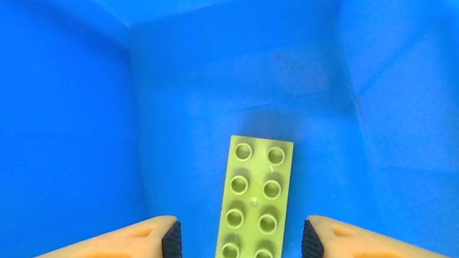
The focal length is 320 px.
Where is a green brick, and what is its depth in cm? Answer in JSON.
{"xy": [252, 218], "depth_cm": 15.7}
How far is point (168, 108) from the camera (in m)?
0.193
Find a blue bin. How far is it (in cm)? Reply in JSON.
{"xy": [143, 39], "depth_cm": 20.2}
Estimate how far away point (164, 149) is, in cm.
19.0
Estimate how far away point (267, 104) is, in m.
0.183
